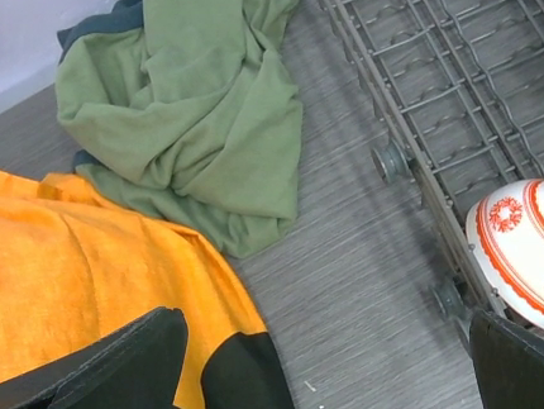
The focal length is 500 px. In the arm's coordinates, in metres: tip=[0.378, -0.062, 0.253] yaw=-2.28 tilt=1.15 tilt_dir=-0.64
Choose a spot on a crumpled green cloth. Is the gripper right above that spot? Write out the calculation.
Crumpled green cloth: at (185, 93)
Where the gripper would land: (380, 364)
Gap right in the picture: about -0.133 m
Gap up in the picture: about 0.195 m
Picture right, in the arm's axes = (cos(yaw), sin(yaw)) = (cos(-2.28), sin(-2.28)) = (-0.651, -0.759)
Picture up, in the arm's axes = (-sin(yaw), cos(yaw)) = (0.759, -0.651)
Move = gap right * picture right + gap up * picture up = -0.133 * (-0.651, -0.759) + 0.195 * (0.759, -0.651) = (0.235, -0.026) m
Goal = tip + move = (0.378, -0.062) + (0.235, -0.026) = (0.613, -0.088) m
Length of the move = sqrt(0.235^2 + (-0.026)^2) = 0.236 m
Lined up (within 0.02 m)? 0.236 >= 0.02, so no
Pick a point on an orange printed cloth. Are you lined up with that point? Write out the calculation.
Orange printed cloth: at (58, 270)
Where the gripper would land: (380, 364)
Gap right in the picture: about -0.172 m
Gap up in the picture: about 0.047 m
Picture right, in the arm's axes = (cos(yaw), sin(yaw)) = (cos(-2.28), sin(-2.28)) = (-0.651, -0.759)
Picture up, in the arm's axes = (-sin(yaw), cos(yaw)) = (0.759, -0.651)
Move = gap right * picture right + gap up * picture up = -0.172 * (-0.651, -0.759) + 0.047 * (0.759, -0.651) = (0.148, 0.100) m
Goal = tip + move = (0.378, -0.062) + (0.148, 0.100) = (0.526, 0.038) m
Length of the move = sqrt(0.148^2 + 0.100^2) = 0.179 m
Lined up (within 0.02 m)? 0.179 >= 0.02, so no
